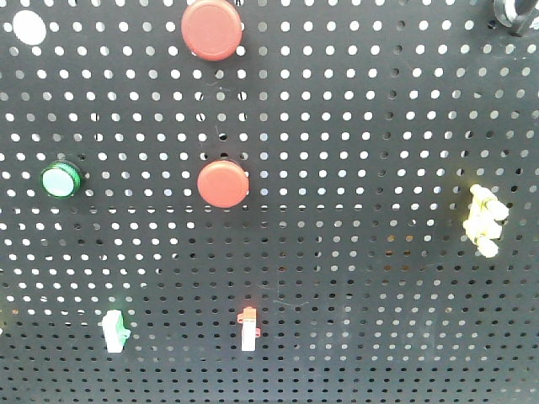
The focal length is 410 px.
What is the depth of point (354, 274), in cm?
37.9
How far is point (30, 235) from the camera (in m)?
0.358
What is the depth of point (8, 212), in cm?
34.7
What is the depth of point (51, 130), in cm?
31.7
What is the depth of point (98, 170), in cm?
33.1
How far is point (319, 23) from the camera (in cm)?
28.5
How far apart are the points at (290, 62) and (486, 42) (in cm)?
13.8
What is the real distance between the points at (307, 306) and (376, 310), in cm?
6.8
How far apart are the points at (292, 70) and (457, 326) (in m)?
0.294
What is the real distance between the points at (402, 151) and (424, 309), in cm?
16.6
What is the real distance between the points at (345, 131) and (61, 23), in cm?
21.5
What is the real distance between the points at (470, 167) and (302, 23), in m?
0.177
